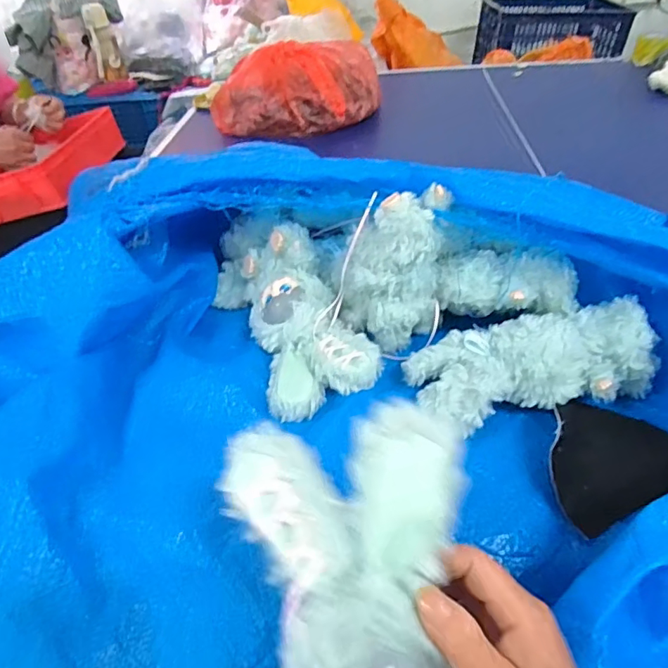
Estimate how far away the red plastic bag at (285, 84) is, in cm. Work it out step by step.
Edges: (211, 101), (380, 101)
Physical size ≈ 36.3 cm
Size in pixels = 380 - 211 = 169 px
Focal length ≈ 500 px
Depth = focal length × physical size / size in pixels = 500 × 36.3 / 169 = 107.4 cm
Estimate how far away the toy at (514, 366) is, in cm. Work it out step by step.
Edges: (408, 384), (654, 332)
Physical size ≈ 23.5 cm
Size in pixels = √((654 - 408)² + (384 - 332)²) = 251 px
Depth = focal length × physical size / size in pixels = 500 × 23.5 / 251 = 46.8 cm
